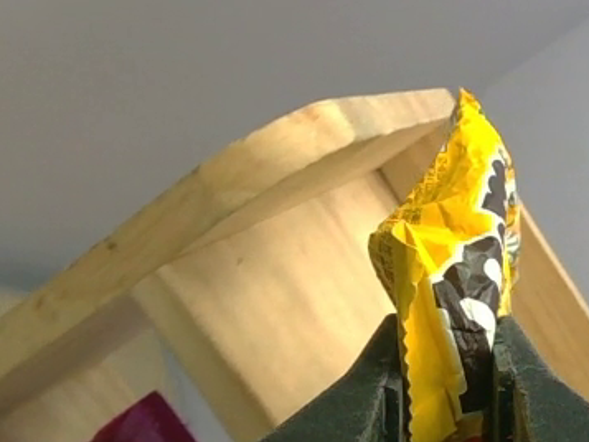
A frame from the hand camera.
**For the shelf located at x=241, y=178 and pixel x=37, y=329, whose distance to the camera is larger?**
pixel x=37, y=329

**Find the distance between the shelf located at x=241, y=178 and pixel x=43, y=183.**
52 cm

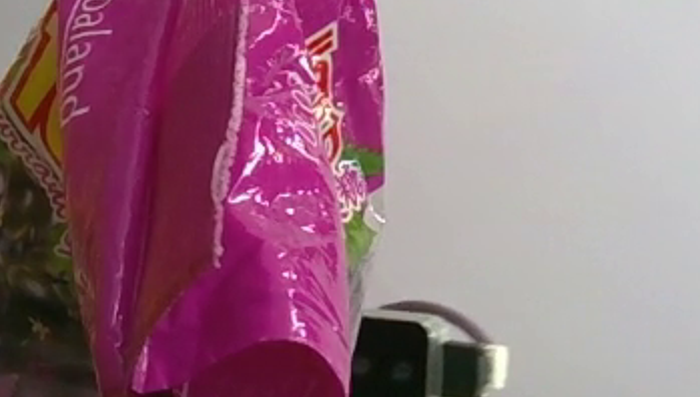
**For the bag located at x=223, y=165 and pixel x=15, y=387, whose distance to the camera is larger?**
pixel x=15, y=387

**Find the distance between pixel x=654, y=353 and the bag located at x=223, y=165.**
70 cm

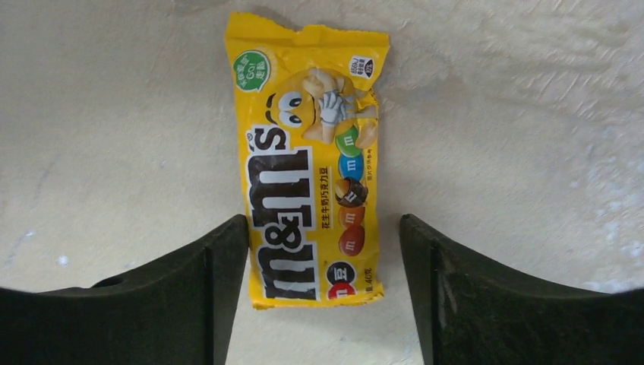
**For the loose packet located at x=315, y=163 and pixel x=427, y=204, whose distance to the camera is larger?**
pixel x=427, y=204

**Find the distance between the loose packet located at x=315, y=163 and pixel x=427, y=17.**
7 cm

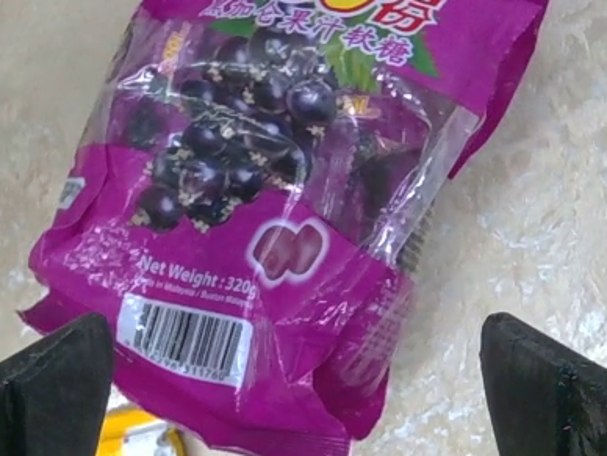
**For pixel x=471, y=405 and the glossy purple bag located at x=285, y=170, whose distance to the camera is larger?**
pixel x=471, y=405

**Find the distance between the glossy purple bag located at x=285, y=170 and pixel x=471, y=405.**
13 cm

